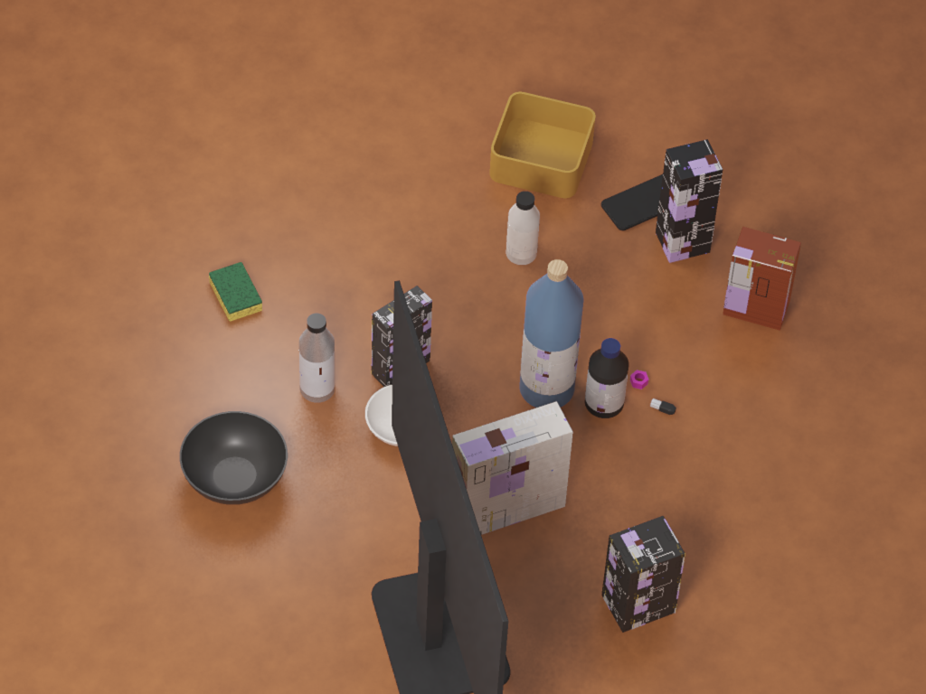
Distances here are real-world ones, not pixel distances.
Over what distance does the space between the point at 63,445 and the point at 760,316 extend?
1.135 m

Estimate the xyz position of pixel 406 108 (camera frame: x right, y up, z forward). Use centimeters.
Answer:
(-9.6, 40.6, 519.0)

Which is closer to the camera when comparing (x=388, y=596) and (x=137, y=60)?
(x=388, y=596)

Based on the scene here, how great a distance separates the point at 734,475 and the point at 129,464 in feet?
3.096

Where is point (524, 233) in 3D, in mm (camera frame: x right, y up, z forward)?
(100, 184, 4931)

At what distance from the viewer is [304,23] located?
5.300m

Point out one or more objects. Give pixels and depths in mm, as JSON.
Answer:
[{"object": "nut", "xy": [638, 375], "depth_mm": 4863}, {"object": "box", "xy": [688, 201], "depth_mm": 4888}]

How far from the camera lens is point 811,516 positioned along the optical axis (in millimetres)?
4722

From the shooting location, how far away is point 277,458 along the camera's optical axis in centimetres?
472.4

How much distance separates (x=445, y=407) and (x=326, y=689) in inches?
21.40

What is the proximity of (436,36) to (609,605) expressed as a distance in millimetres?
1188

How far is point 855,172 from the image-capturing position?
16.853 ft

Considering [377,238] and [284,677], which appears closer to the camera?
[284,677]

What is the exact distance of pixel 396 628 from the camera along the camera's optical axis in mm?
4568

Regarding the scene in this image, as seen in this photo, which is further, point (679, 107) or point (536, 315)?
point (679, 107)

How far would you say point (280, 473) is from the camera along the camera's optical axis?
4670 mm

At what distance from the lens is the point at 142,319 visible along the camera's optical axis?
4908 millimetres

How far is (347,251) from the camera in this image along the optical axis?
5003 millimetres
